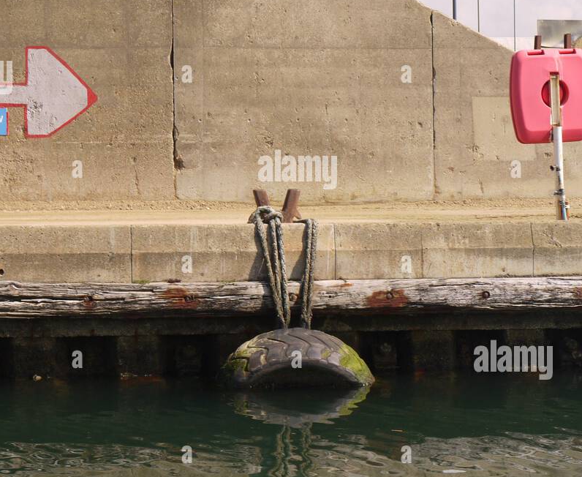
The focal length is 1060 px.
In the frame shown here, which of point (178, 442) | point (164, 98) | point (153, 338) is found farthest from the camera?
point (164, 98)

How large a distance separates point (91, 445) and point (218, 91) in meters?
7.37

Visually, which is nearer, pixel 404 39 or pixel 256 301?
pixel 256 301

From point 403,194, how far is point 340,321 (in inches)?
189

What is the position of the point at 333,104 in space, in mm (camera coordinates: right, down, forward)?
(634, -1989, 15675)

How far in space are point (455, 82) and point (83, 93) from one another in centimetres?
548

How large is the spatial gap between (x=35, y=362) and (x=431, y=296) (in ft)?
14.0

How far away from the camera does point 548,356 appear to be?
38.8 ft

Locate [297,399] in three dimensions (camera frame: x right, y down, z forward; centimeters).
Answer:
(6, 160, 1061)

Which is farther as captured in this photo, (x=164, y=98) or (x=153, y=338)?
(x=164, y=98)

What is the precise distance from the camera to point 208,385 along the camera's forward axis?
11.3 m

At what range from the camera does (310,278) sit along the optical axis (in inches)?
428

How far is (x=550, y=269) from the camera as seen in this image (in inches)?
441

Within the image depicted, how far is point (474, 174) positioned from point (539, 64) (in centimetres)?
383

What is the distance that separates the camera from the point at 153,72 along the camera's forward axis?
15536mm

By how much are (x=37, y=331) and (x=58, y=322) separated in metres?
0.26

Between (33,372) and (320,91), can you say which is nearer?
(33,372)

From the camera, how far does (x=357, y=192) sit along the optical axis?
1580cm

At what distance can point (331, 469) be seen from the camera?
8.72 m

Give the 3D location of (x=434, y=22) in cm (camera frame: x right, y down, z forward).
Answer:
(212, -319, 1556)

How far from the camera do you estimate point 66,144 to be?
15.5m

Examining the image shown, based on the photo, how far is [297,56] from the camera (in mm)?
15625

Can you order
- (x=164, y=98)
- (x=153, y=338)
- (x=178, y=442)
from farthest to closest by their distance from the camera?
(x=164, y=98) → (x=153, y=338) → (x=178, y=442)
